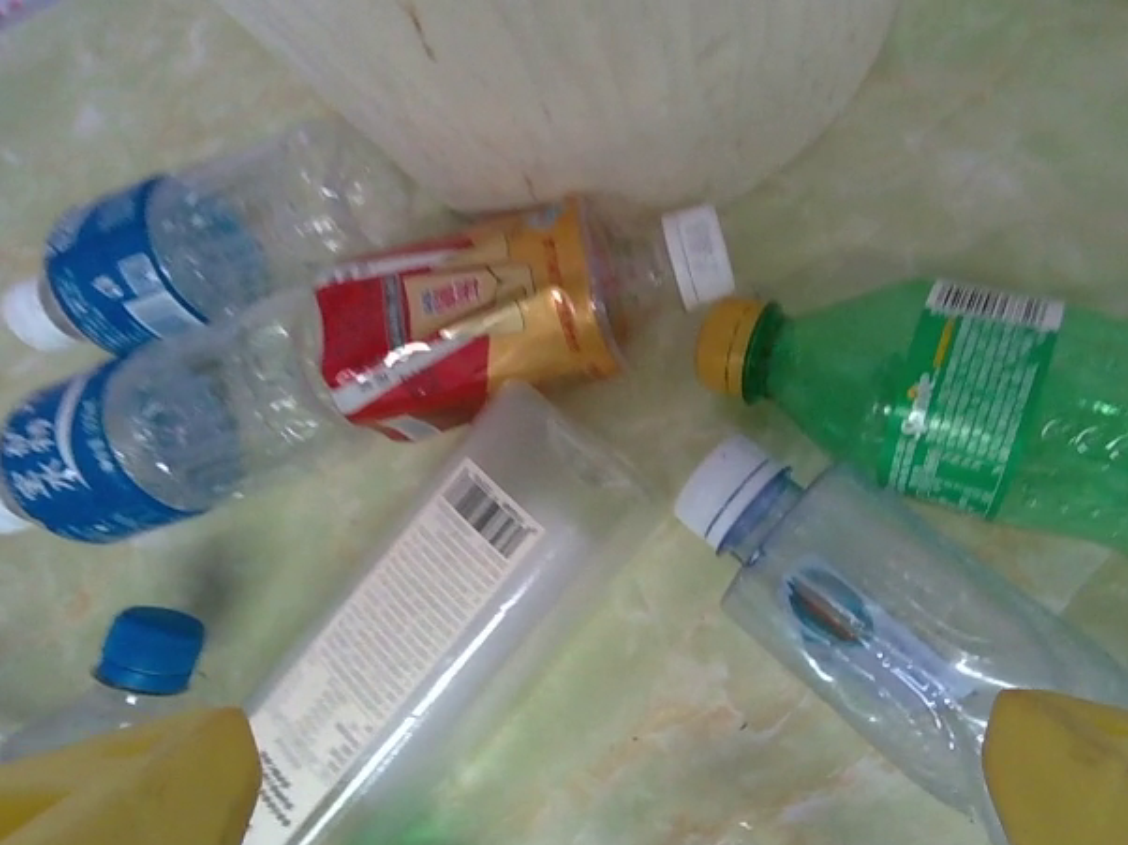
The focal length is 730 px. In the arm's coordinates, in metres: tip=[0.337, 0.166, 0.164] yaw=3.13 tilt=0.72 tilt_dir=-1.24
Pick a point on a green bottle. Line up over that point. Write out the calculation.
Green bottle: pixel (1022, 411)
Where the gripper would land: (751, 668)
Gap right in the image ≈ 0.073 m
Gap up in the image ≈ 0.060 m
Image right, in the arm's axes = (cos(yaw), sin(yaw)) = (cos(3.13), sin(3.13)) = (-1.000, 0.012)
Image up, in the arm's axes = (-sin(yaw), cos(yaw)) = (-0.012, -1.000)
Move = gap right × image right + gap up × image up = 0.073 × (-1.000, 0.012) + 0.060 × (-0.012, -1.000) = (-0.074, -0.059) m
Goal = tip + move = (0.337, 0.166) + (-0.074, -0.059) = (0.263, 0.107) m
Distance to move = √((-0.074)² + (-0.059)²) = 0.095 m
Already lined up (within 0.02 m)? 0.095 ≥ 0.02, so no
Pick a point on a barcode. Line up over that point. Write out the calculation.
Barcode: pixel (1038, 313)
Where the gripper would land: (751, 668)
Gap right in the image ≈ 0.082 m
Gap up in the image ≈ 0.086 m
Image right, in the arm's axes = (cos(yaw), sin(yaw)) = (cos(3.13), sin(3.13)) = (-1.000, 0.012)
Image up, in the arm's axes = (-sin(yaw), cos(yaw)) = (-0.012, -1.000)
Move = gap right × image right + gap up × image up = 0.082 × (-1.000, 0.012) + 0.086 × (-0.012, -1.000) = (-0.083, -0.085) m
Goal = tip + move = (0.337, 0.166) + (-0.083, -0.085) = (0.254, 0.081) m
Distance to move = √((-0.083)² + (-0.085)²) = 0.119 m
Already lined up (within 0.02 m)? 0.119 ≥ 0.02, so no
